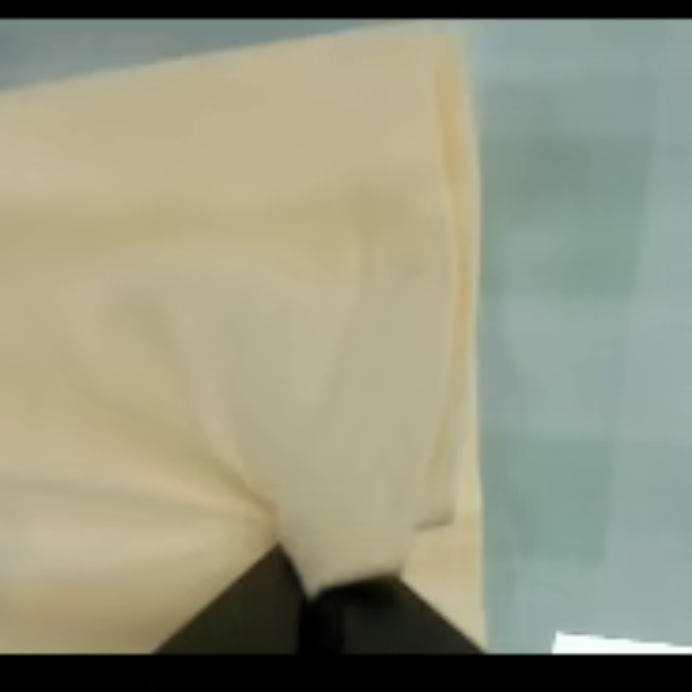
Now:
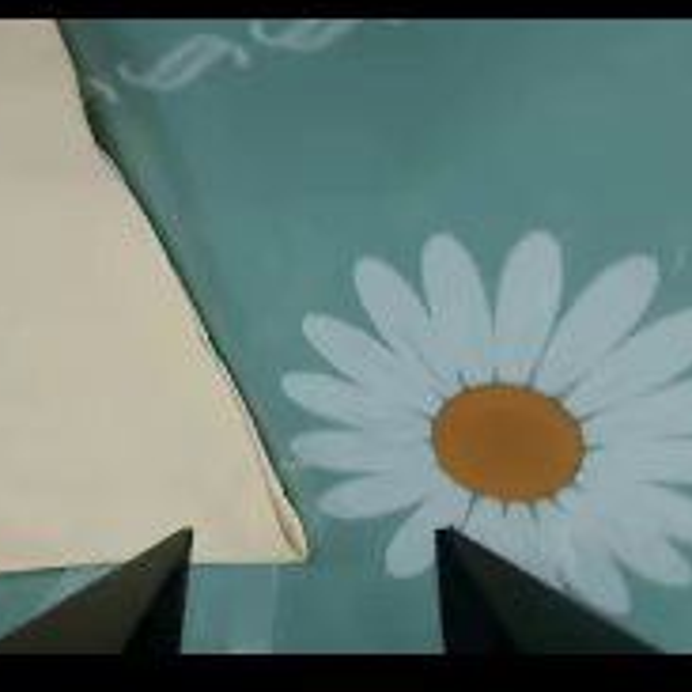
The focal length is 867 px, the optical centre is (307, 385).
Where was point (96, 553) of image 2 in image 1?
out of view
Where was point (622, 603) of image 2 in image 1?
out of view
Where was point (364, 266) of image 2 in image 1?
out of view
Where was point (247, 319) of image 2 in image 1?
out of view
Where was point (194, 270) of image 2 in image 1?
out of view
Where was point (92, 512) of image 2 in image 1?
out of view
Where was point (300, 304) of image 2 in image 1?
out of view
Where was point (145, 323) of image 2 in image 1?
out of view
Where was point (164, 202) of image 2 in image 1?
out of view
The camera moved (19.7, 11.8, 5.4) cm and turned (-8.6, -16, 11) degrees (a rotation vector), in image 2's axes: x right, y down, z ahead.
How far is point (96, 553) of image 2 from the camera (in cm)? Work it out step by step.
Match in image 1: out of view, so can't triangulate
Depth by eye ~ 30.5 cm
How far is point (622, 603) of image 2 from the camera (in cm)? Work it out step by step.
Match in image 1: out of view, so can't triangulate
Depth by eye ~ 24.4 cm
